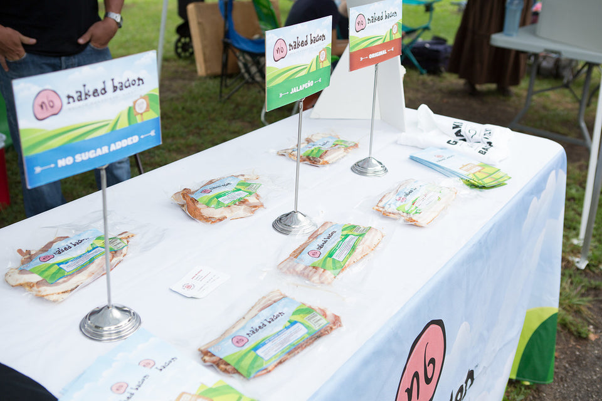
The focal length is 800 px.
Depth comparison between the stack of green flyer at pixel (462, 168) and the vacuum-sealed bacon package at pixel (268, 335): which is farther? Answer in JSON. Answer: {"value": "stack of green flyer"}
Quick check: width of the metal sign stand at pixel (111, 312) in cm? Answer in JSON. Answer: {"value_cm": 8.1}
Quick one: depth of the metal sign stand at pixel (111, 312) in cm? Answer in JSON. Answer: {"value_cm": 117.4}
